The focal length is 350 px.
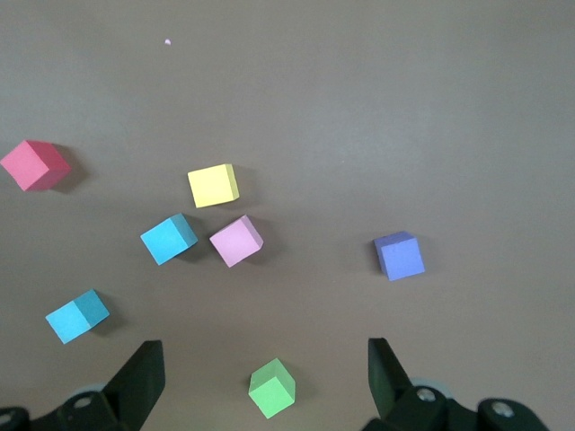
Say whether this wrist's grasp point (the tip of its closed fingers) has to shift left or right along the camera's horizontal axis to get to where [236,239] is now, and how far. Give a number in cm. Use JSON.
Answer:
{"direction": "left", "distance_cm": 7.5}

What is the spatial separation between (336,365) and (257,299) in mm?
196

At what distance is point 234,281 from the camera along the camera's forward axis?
0.635 meters

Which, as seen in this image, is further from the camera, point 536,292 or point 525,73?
point 536,292

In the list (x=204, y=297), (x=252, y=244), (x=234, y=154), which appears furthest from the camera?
(x=204, y=297)

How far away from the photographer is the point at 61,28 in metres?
0.584

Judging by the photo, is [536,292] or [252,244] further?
[536,292]

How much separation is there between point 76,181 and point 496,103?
0.739 metres

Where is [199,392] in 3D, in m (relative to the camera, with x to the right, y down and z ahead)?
(-0.174, 0.341, 0.669)

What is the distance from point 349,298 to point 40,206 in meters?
0.588

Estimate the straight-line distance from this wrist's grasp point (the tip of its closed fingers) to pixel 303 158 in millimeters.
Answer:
465

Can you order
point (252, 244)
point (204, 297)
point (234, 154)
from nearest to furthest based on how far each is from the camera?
point (252, 244)
point (234, 154)
point (204, 297)

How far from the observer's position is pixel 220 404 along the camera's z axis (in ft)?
2.203

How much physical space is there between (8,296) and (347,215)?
0.657 metres

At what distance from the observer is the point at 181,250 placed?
56.9 centimetres

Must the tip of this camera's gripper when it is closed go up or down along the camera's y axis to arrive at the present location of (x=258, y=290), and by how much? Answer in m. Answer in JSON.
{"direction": "down", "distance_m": 0.075}

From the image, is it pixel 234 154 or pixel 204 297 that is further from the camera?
pixel 204 297

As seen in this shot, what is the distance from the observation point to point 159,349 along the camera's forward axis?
0.144 m

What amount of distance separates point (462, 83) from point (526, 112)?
11.8 centimetres

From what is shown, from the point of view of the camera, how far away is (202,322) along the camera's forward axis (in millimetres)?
649

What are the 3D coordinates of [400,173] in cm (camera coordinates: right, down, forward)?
(19.0, -7.4, 59.6)

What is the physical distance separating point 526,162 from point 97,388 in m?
0.895

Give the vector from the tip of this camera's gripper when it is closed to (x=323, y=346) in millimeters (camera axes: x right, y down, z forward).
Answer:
(75, 181, 482)

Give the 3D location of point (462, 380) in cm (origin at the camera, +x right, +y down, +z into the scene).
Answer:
(32.3, 30.6, 64.4)

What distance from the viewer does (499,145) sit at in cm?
58.2

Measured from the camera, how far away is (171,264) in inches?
25.02

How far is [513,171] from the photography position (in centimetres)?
58.7
